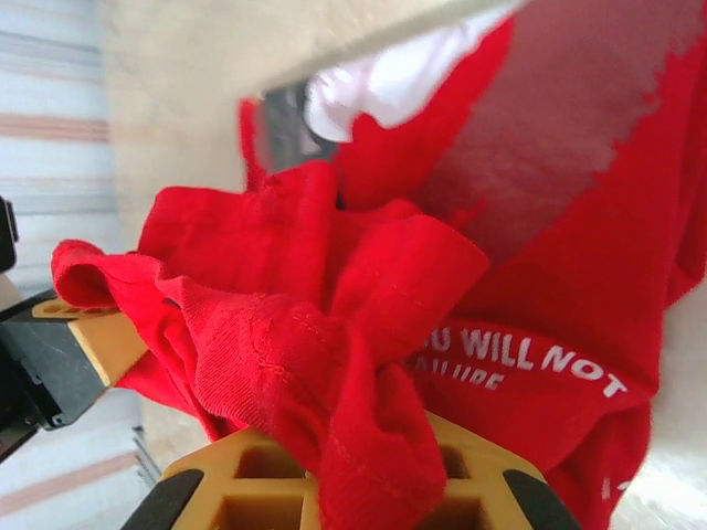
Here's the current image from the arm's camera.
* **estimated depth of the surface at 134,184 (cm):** 53.9
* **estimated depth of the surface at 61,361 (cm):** 20.4
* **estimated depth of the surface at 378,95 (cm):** 15.7
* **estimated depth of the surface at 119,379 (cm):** 21.4
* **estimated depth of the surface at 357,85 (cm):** 16.5
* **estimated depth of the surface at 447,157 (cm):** 13.6
